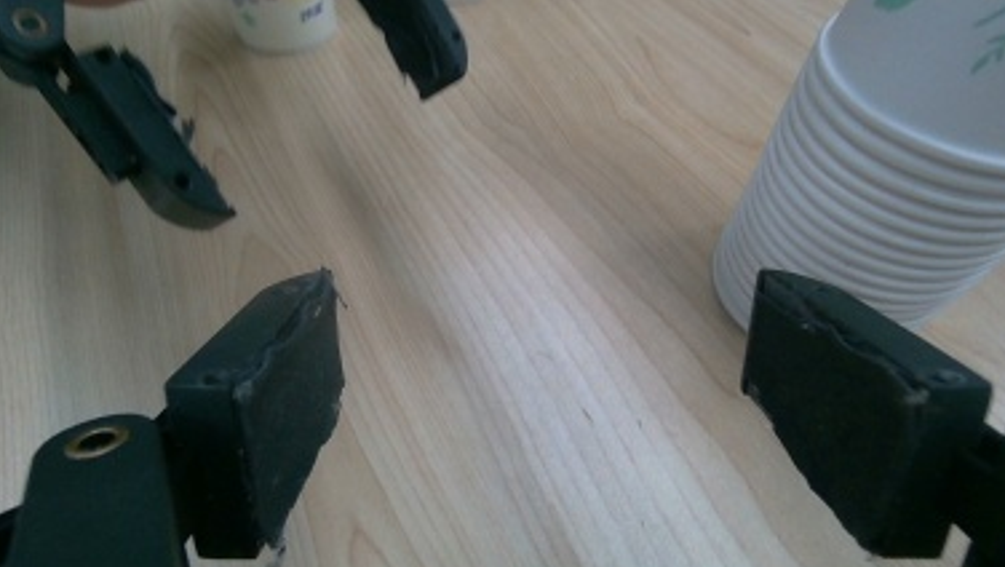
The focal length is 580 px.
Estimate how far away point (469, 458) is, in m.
0.183
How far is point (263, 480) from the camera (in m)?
0.070
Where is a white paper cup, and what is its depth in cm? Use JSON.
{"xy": [287, 22], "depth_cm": 29.5}
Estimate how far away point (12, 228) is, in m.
0.240
